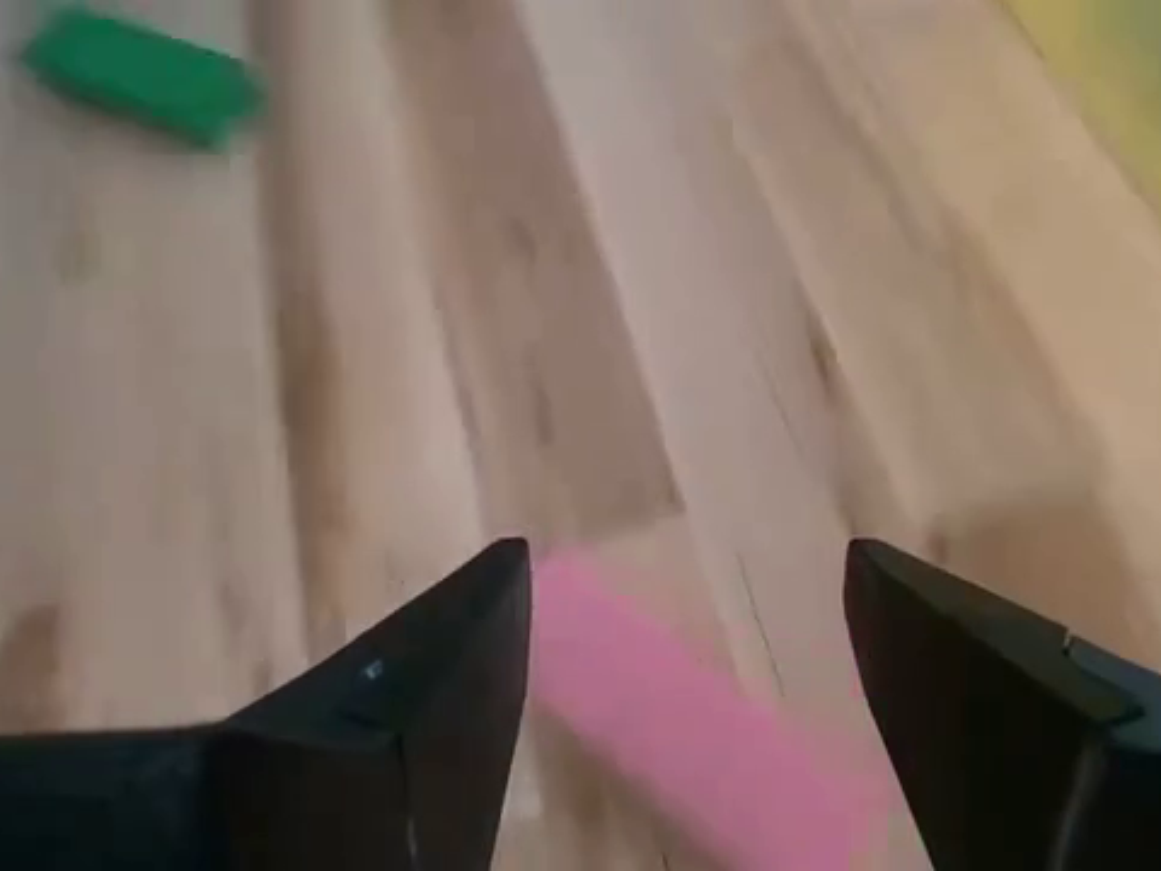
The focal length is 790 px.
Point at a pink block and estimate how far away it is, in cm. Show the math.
Position in the image: (780, 811)
Opposite edges: (645, 790), (725, 675)
Size in pixels = sqrt((725 - 645)^2 + (790 - 675)^2) = 140 px
Real size ≈ 2.6 cm
Distance = focal length * real size / size in pixels = 790 * 2.6 / 140 = 14.7 cm
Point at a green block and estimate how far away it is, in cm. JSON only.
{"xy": [110, 61], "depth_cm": 21.7}
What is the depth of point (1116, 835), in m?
0.058
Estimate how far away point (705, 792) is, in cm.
14.5
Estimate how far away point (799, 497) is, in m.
0.163
